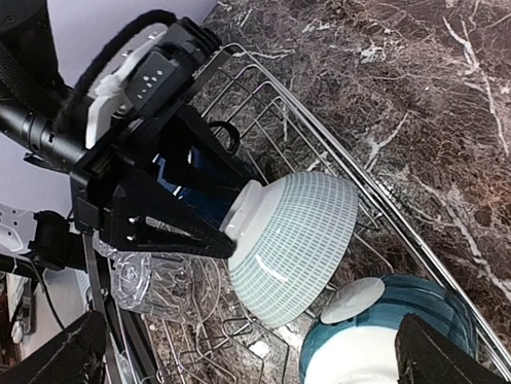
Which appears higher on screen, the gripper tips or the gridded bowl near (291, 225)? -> the gridded bowl near (291, 225)
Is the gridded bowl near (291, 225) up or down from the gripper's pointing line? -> down
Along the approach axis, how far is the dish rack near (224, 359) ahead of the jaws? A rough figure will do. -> 153 millimetres
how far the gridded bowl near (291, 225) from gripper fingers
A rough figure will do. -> 97 millimetres
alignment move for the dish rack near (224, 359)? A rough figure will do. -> left by 29 millimetres / down by 258 millimetres
